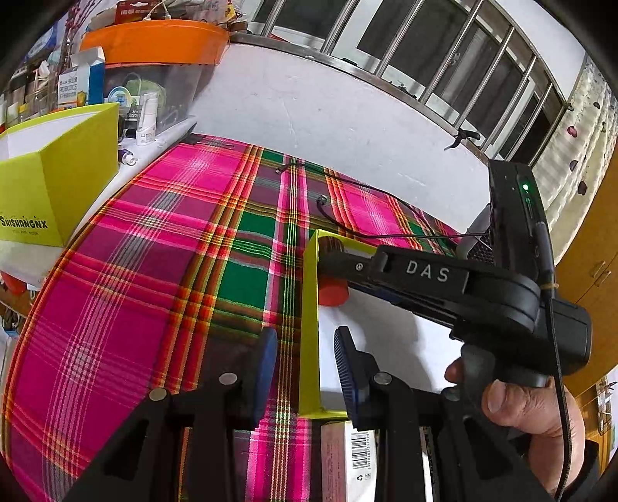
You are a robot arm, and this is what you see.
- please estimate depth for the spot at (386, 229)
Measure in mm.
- approx. 341 millimetres
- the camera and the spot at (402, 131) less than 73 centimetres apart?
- yep
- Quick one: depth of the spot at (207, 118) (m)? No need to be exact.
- approx. 0.45 metres
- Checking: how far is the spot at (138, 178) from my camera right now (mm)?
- approx. 220 millimetres
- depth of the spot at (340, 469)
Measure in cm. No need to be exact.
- approx. 9 centimetres
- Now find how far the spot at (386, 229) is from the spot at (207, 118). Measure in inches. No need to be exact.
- approx. 19 inches
